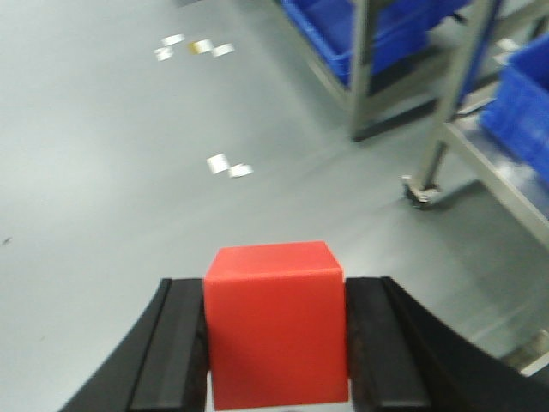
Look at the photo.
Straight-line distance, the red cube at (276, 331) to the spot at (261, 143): 4 feet.
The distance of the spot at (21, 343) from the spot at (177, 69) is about 3 feet.
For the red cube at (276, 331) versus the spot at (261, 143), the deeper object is the spot at (261, 143).
